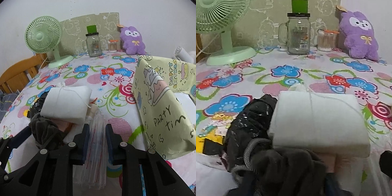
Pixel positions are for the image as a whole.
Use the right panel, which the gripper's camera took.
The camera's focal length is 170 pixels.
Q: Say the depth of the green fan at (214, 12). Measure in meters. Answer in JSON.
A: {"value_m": 0.350}
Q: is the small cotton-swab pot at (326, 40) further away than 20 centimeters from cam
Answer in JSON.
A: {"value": true}
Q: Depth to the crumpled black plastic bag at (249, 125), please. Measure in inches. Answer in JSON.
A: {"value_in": 5.8}
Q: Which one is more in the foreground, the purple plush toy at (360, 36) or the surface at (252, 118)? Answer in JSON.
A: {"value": "surface at (252, 118)"}
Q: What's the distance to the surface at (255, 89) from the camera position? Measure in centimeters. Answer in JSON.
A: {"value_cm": 30.5}
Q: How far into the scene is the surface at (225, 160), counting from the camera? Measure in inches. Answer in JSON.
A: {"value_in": 5.7}
